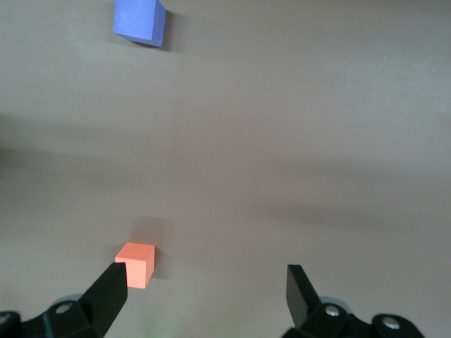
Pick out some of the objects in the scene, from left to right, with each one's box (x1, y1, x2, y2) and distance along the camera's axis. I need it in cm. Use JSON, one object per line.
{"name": "blue cube", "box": [113, 0, 166, 47], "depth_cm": 40.8}
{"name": "orange cube", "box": [115, 242, 155, 289], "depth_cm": 52.8}

